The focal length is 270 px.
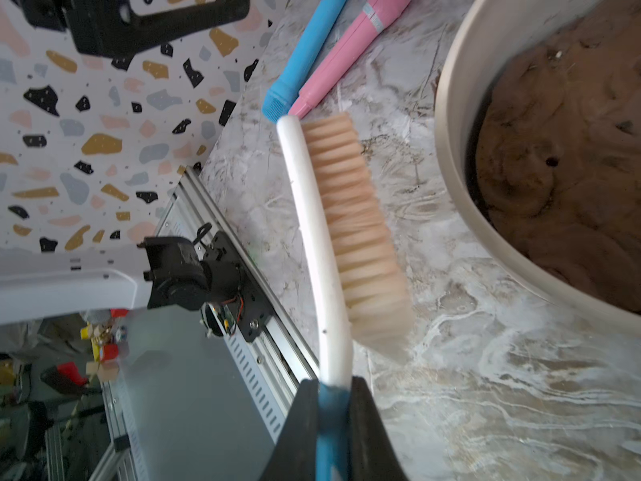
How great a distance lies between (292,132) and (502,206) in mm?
148

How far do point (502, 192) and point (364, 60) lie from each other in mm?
308

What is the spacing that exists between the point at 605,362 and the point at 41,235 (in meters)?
0.86

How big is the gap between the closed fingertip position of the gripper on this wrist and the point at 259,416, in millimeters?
382

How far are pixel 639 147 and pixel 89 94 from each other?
68.1 cm

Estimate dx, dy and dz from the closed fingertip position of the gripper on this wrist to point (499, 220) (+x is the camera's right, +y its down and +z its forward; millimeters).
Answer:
(114, -63, 78)

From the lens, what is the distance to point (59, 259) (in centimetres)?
30.0

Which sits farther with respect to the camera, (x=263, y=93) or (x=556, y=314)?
(x=263, y=93)

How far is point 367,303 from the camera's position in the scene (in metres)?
0.09

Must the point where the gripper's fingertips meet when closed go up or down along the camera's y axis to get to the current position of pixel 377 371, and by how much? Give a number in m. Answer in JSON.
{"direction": "down", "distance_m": 0.094}

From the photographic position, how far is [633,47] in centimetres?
14.0

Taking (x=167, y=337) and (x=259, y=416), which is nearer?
(x=259, y=416)

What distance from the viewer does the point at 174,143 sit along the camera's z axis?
0.59 metres

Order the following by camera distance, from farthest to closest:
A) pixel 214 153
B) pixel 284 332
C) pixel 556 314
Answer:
1. pixel 214 153
2. pixel 284 332
3. pixel 556 314

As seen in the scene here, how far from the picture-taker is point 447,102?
140 mm

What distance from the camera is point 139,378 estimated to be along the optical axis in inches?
24.64

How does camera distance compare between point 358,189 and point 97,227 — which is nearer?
point 358,189

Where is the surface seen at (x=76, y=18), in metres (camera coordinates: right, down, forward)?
(-0.113, -0.096, 0.130)

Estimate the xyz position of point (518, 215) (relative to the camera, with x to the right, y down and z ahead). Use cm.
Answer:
(12.6, -1.5, 16.5)

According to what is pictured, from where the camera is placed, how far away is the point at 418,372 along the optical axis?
0.29m

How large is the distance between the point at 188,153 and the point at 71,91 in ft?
0.66

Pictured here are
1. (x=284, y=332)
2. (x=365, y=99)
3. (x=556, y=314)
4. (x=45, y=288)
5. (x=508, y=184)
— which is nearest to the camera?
(x=508, y=184)

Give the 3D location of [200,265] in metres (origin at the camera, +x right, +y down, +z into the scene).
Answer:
(-0.171, 0.034, 0.397)

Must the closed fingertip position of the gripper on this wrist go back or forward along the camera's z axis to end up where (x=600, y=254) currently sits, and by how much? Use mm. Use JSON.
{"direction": "forward", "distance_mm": 41}

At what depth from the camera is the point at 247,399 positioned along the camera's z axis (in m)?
0.43

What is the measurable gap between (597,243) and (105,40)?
0.27m

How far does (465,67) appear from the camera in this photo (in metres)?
0.16
